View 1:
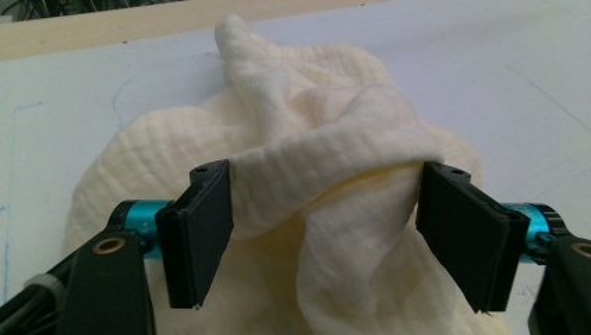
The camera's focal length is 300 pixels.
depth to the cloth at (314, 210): 90 millimetres
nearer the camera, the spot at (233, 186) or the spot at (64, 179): The spot at (233, 186)
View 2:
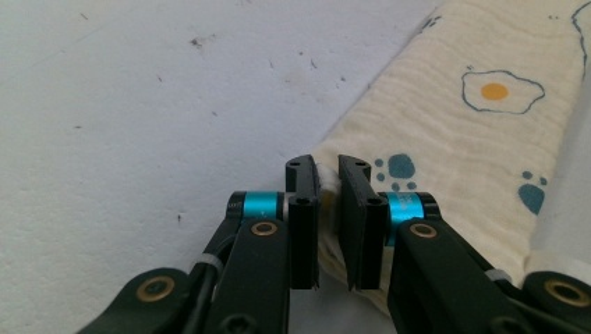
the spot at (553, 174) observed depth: 132 millimetres
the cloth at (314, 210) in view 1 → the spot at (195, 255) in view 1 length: 35 millimetres
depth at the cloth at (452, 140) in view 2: 124 millimetres
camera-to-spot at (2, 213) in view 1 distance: 139 millimetres
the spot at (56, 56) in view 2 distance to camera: 137 millimetres
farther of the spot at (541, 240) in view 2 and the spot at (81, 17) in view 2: The spot at (81, 17) in view 2
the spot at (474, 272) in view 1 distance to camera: 73 millimetres
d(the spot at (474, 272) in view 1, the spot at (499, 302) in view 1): 8 millimetres
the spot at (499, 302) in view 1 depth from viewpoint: 69 millimetres
